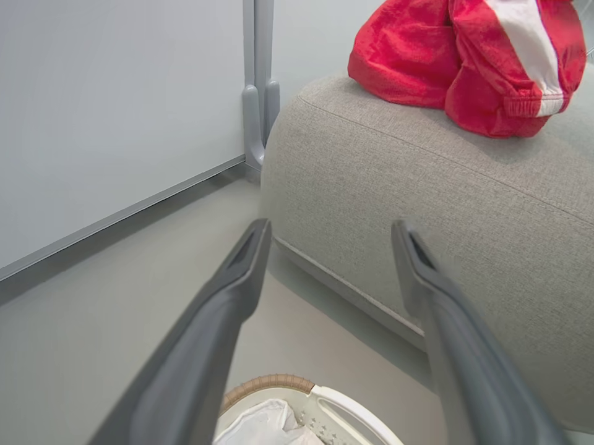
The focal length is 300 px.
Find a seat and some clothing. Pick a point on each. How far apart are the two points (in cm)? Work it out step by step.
Seat: at (482, 203), depth ~ 28.4 cm
Clothing: at (464, 55), depth ~ 27.6 cm
Gap across the image ~ 14.0 cm
Depth gap = 28.4 - 27.6 = 0.8 cm
Straight-line distance = sqrt(gap across the image**2 + depth gap**2) = sqrt(14.0**2 + 0.8**2) = 14.0 cm
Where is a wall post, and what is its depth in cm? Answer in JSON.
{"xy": [256, 93], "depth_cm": 64.2}
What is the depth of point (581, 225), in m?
0.258
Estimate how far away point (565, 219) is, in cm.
26.2
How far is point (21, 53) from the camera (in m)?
0.322
